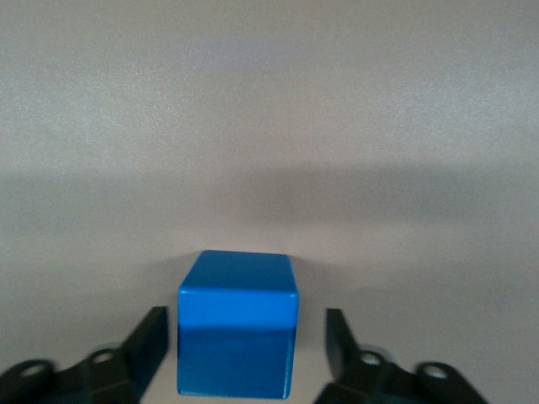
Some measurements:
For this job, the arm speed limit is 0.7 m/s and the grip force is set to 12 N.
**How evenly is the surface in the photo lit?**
The lighting is uneven, with a soft, darker band of shadow running across the pale surface.

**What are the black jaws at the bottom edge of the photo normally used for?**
They are normally used for gripping and holding objects.

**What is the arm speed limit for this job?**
The arm speed limit is 0.7 m/s.

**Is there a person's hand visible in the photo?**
No, there isn't.

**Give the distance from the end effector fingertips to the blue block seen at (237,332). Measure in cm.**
3.4

